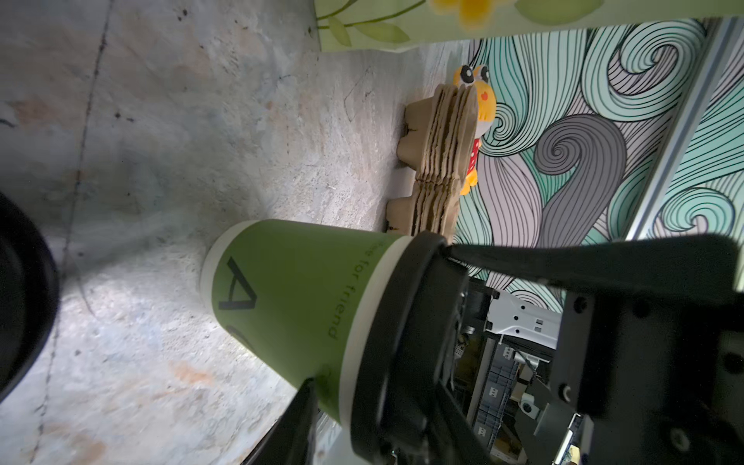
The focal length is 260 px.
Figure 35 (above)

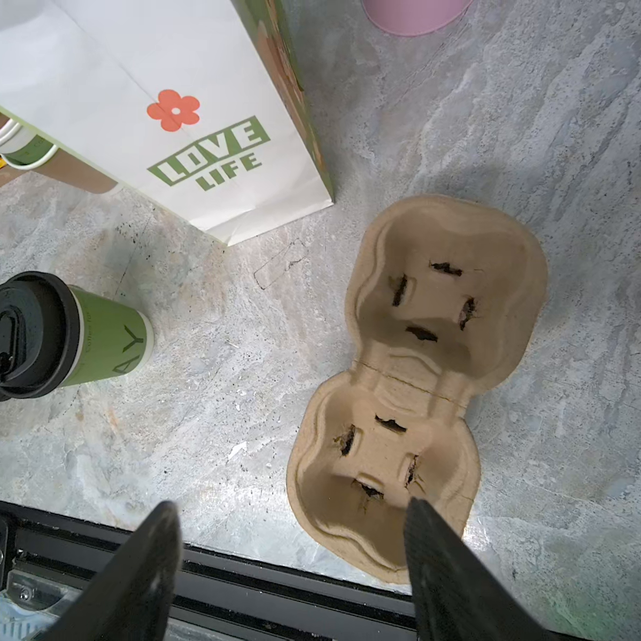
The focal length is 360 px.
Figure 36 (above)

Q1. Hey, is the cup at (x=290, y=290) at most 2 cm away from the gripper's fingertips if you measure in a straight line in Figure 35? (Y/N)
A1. N.

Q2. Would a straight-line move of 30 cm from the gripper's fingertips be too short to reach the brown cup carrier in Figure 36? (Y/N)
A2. N.

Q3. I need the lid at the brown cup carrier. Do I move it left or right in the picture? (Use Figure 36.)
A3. Right.

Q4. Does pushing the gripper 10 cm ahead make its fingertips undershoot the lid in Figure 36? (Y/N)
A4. Y.

